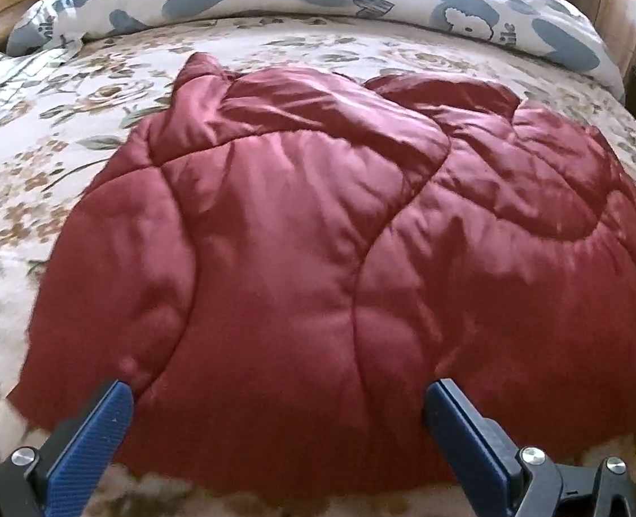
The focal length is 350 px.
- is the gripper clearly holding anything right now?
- no, its jaws are wide open and don't clearly have a grip on anything.
- In this photo, does the dark red quilted padded garment located at (351, 261) lie less than 10 in from the point the shot was taken from? Return a boolean.
- True
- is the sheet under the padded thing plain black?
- no, it's a light cream colour with a floral print.
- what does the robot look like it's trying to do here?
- it looks like it's handling or folding a red quilted item on a bed.
